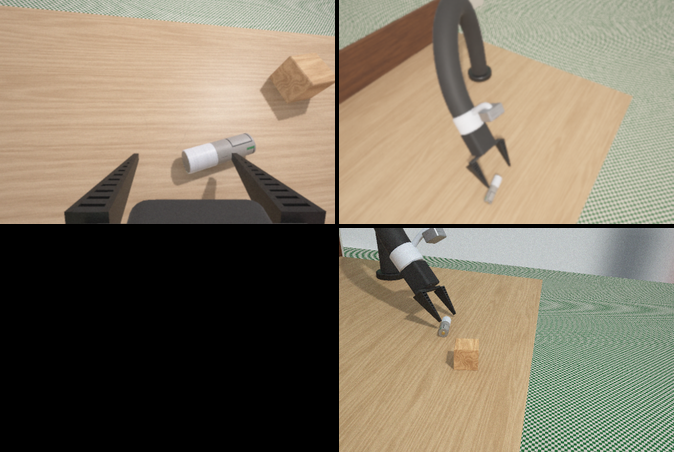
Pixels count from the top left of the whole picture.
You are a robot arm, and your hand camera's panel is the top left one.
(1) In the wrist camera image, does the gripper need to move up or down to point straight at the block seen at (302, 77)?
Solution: up
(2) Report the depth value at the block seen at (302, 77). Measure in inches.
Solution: approx. 8.4 in
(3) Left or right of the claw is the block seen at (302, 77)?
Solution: right
